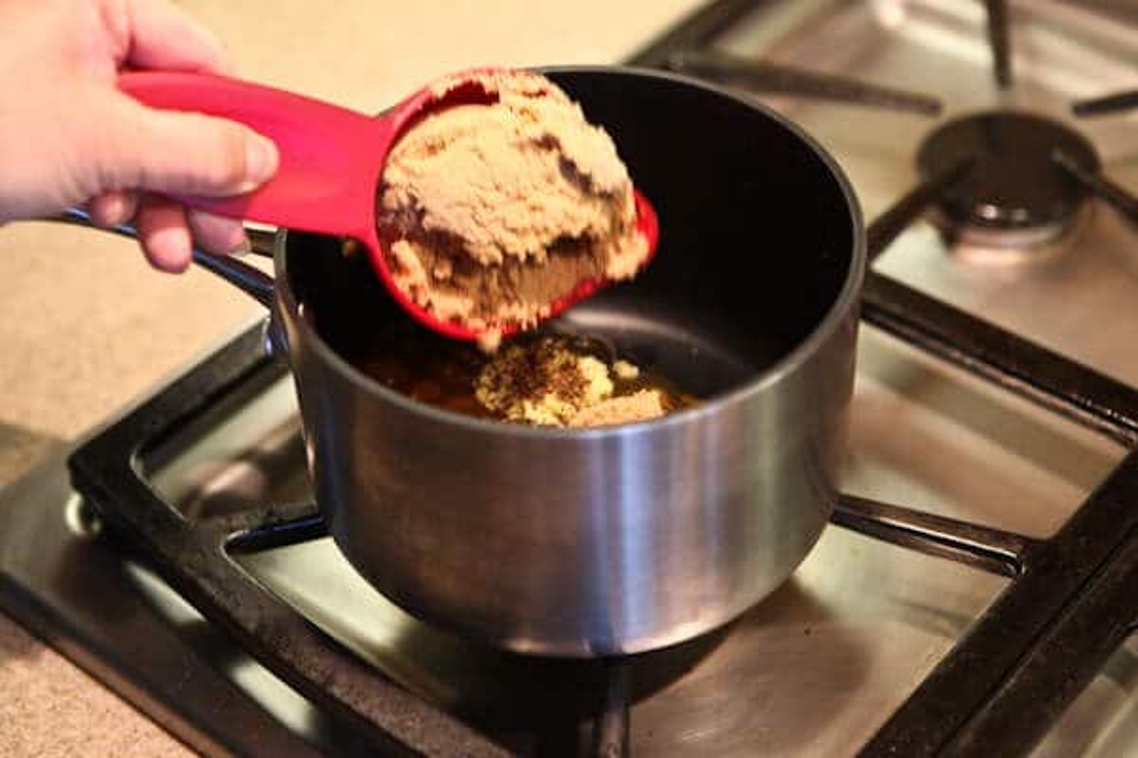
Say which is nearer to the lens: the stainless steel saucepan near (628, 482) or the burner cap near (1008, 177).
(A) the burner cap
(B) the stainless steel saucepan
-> B
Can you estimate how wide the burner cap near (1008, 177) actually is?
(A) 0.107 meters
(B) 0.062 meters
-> B
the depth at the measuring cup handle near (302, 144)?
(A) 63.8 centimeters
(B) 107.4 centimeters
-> A
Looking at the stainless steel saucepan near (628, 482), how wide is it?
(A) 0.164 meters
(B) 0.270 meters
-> A
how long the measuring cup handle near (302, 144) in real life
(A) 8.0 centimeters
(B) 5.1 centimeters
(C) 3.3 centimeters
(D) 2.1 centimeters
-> A
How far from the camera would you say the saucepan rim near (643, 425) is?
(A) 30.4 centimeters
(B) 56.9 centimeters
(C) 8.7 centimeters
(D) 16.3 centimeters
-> B
